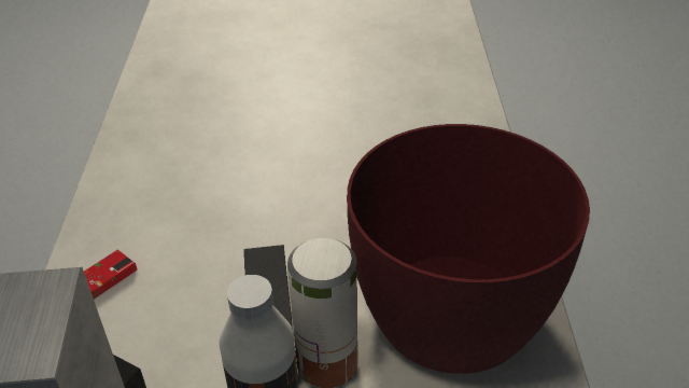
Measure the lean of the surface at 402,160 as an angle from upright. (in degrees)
3 degrees
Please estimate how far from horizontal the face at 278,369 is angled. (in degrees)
90 degrees
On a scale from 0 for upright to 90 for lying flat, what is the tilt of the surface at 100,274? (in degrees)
90 degrees
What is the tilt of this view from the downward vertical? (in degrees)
49 degrees
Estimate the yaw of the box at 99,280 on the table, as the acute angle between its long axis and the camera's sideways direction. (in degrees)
48 degrees
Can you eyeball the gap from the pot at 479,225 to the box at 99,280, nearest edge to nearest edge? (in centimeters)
22.8 centimeters
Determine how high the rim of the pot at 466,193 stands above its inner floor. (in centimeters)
14.2 centimeters
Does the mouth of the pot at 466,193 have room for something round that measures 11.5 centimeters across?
Yes
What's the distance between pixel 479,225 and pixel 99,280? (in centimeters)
37.2 centimeters
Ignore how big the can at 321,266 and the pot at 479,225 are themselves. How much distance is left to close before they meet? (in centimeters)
0.8 centimeters
